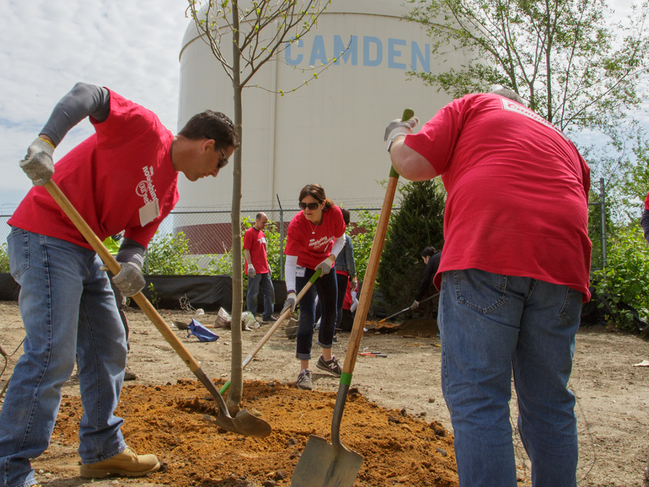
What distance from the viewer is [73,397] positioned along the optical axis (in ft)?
11.6

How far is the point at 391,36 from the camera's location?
15.3m

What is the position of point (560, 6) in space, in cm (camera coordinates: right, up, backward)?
(504, 506, -1090)

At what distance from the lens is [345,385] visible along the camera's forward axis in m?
2.13

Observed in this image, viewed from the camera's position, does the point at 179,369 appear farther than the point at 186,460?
Yes

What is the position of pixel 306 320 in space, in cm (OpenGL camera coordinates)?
(-15, -65, -433)

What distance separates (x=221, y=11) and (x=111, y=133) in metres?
1.30

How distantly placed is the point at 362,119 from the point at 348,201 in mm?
2553

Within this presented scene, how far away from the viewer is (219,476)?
232 centimetres

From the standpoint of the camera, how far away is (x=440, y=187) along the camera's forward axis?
356 inches

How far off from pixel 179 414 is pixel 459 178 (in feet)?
7.62

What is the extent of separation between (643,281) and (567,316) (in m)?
7.28

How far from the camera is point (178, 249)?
11463mm

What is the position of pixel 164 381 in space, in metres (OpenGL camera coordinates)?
(-1.33, -1.15, -4.24)

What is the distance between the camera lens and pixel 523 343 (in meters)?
1.65

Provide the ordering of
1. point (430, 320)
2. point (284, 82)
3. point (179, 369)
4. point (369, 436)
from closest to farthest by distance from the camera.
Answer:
point (369, 436) < point (179, 369) < point (430, 320) < point (284, 82)

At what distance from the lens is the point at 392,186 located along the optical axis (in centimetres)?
212

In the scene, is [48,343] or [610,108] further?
[610,108]

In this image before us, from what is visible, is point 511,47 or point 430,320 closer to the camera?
point 430,320

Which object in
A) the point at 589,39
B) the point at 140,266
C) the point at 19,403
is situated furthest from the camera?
the point at 589,39

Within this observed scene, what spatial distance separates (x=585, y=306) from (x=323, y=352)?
207 inches

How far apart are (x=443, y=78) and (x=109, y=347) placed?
10972 mm

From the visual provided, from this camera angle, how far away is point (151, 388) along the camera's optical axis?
12.4 feet
